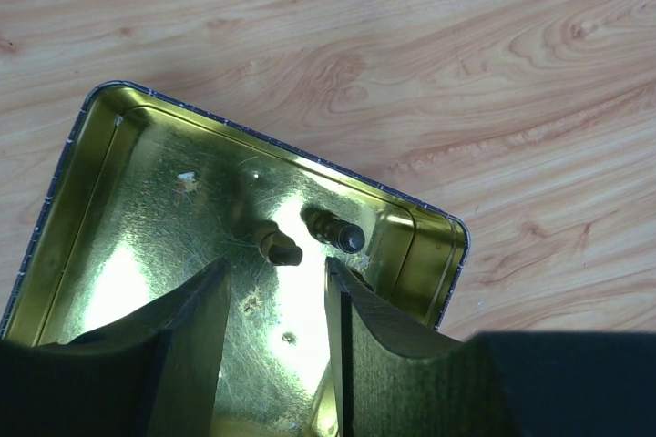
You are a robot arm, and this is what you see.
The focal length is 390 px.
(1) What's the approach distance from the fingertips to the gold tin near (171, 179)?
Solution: 6.0 cm
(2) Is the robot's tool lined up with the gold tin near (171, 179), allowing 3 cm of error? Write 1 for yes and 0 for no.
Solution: 0
